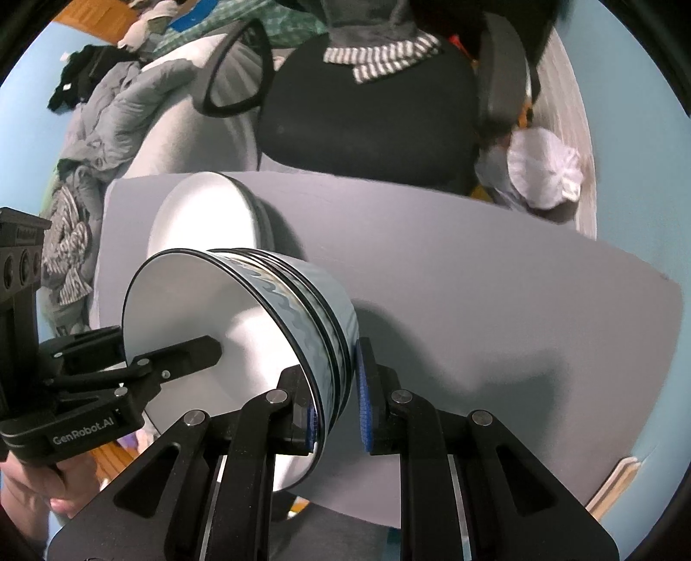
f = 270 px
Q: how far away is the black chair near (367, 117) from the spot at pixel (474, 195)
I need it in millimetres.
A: Roughly 385 mm.
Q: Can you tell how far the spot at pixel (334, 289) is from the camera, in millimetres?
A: Roughly 129 mm.
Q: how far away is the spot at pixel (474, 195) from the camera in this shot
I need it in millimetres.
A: Roughly 634 mm.
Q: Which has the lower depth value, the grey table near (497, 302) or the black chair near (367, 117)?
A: The grey table.
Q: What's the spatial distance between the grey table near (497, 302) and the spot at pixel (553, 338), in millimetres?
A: Roughly 70 mm.
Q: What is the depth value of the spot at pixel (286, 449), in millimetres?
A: Roughly 65 mm.
